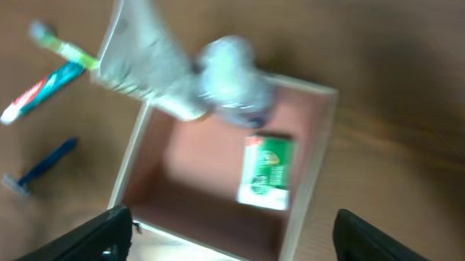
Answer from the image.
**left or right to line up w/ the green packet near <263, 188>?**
right

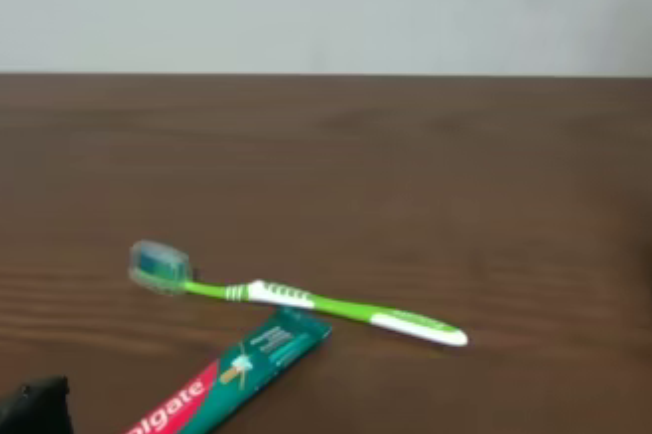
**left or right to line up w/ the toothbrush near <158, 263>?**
left

